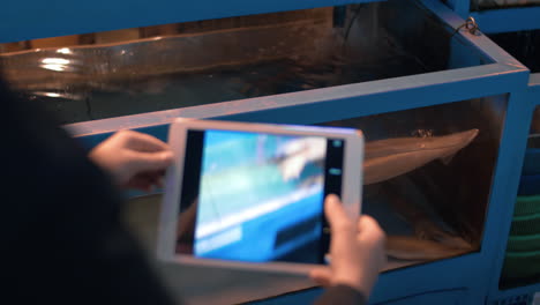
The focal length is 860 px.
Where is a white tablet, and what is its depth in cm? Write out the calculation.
Pixel: (255, 193)
Endpoints: (163, 211), (361, 168)
Apparent span = √((361 - 163)² + (211 - 168)²) = 203 px
Physical span ≈ 25.7 cm
Distance = focal length × physical span / apparent span = 860 × 25.7 / 203 = 108.9 cm
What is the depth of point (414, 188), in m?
1.51
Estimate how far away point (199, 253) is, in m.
1.06
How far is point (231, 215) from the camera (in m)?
1.10
